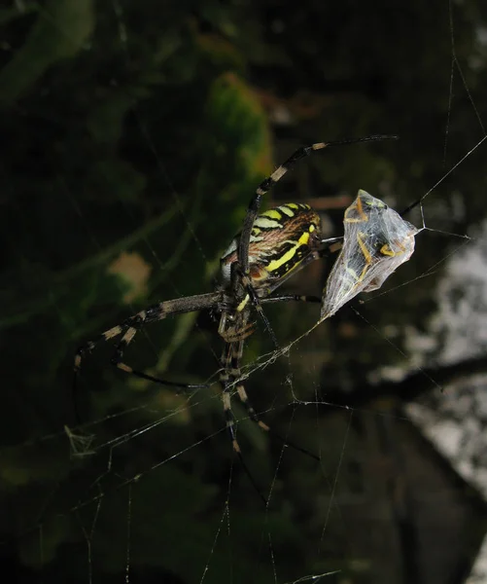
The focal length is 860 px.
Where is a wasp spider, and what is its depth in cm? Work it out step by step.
Pixel: (246, 281)
Edge pixels: (153, 381), (380, 135)
Size in pixels = √((380 − 153)² + (381 − 135)²) = 335 px
Real size ≈ 3.6 cm
Distance from the camera = focal length × real size / size in pixels = 860 × 3.6 / 335 = 9.2 cm
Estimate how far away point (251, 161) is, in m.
0.131
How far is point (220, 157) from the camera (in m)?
0.134
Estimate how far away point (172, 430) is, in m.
0.136
